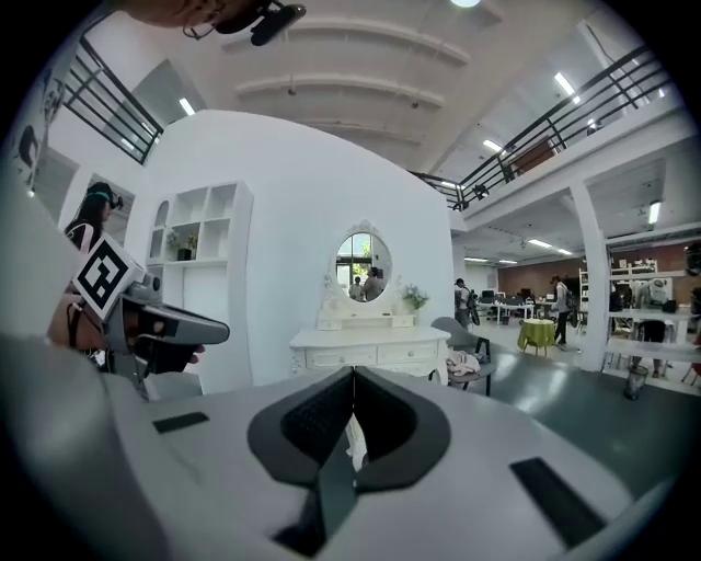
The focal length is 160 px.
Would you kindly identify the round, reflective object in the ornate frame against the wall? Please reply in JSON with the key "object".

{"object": "mirror"}

What's the z-distance of the spot at pixel (289, 310) from the camera? (in feet) Leave out the unit.

4.7

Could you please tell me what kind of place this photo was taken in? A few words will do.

A large indoor workspace with an upper level

Depth estimate for the spot at pixel (421, 367), please. (in feet) Leave out the unit.

3.4

From the table at (366, 353), how far is the spot at pixel (401, 238)? (in feet) Leave out the unit.

3.8

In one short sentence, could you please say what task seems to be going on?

Someone seems to be using hand-held grippers near a white piece of furniture, but the exact task isn't clear.

